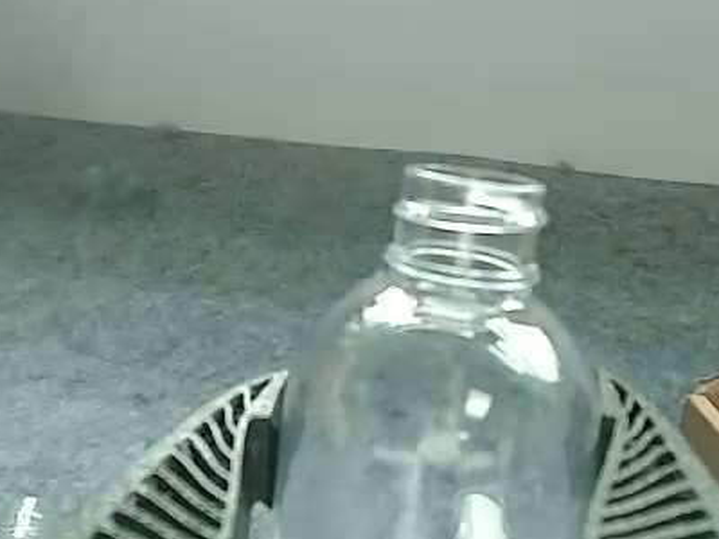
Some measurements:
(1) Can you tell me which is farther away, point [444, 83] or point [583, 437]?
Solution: Point [444, 83].
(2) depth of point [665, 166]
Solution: 44.9 cm.
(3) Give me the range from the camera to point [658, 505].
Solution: 11.5 cm.
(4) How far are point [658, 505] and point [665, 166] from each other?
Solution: 37.1 cm.
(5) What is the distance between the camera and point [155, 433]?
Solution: 29.9 cm.
